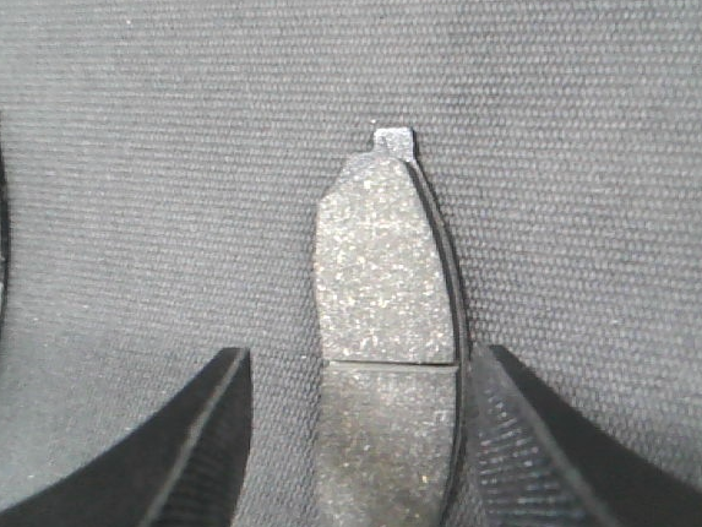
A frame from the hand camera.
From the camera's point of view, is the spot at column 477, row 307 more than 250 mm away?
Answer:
no
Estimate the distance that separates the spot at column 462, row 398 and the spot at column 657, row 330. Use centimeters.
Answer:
around 4.6 cm
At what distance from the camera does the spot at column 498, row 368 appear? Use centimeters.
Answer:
around 10.5 cm
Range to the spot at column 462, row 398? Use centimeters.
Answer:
around 14.2 cm
